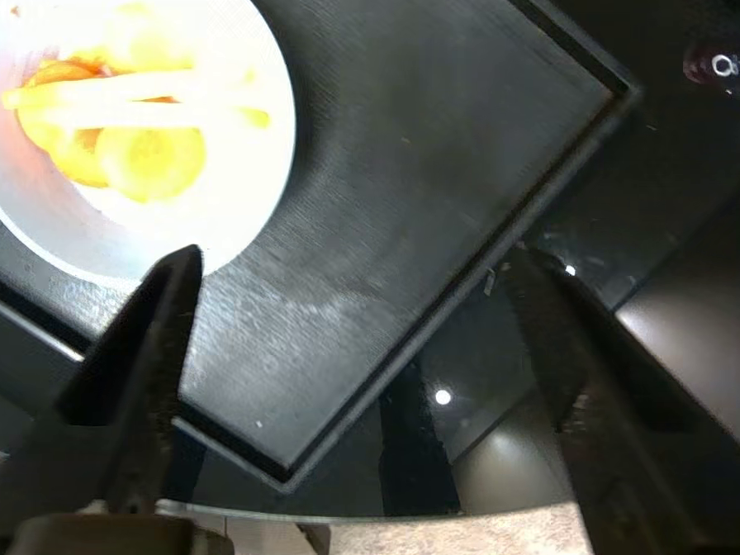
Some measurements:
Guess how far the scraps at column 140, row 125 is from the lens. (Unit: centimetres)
approximately 20.8 centimetres

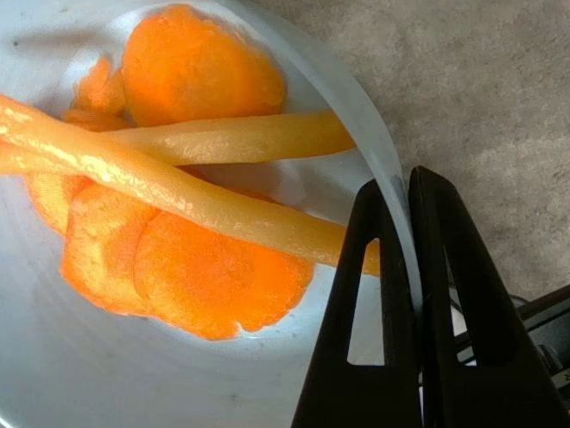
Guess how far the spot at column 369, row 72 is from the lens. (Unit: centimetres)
approximately 69.0 centimetres

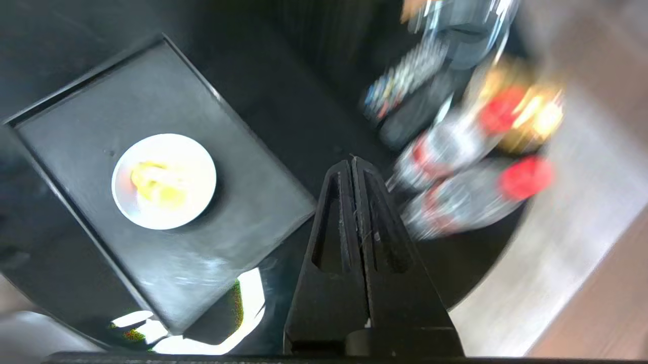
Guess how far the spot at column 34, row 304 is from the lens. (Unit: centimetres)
approximately 39.0 centimetres

